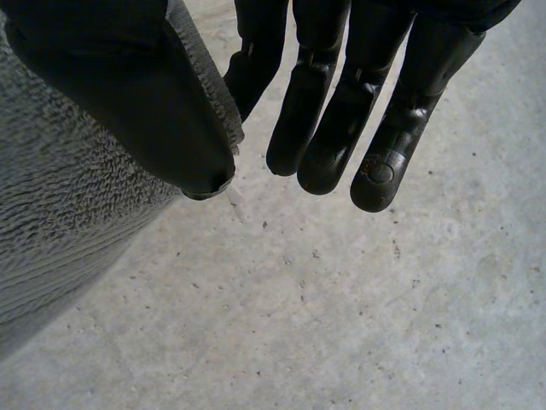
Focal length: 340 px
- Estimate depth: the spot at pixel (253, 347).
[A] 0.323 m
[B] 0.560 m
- [B]
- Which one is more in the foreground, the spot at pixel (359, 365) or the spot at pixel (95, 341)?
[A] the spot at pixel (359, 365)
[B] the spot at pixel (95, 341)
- [B]
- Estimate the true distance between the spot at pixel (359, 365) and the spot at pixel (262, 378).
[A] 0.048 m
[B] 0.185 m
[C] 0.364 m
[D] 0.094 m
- [B]
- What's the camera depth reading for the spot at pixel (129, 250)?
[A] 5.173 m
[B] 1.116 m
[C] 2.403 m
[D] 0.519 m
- [D]
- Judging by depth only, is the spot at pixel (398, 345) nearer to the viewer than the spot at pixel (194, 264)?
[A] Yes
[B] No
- [B]
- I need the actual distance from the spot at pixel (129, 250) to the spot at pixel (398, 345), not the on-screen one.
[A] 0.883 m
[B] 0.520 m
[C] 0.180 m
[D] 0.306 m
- [B]
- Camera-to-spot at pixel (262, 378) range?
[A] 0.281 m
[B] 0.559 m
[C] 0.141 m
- [B]
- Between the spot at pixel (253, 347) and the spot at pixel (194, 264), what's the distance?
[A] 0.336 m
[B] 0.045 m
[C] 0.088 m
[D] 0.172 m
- [D]
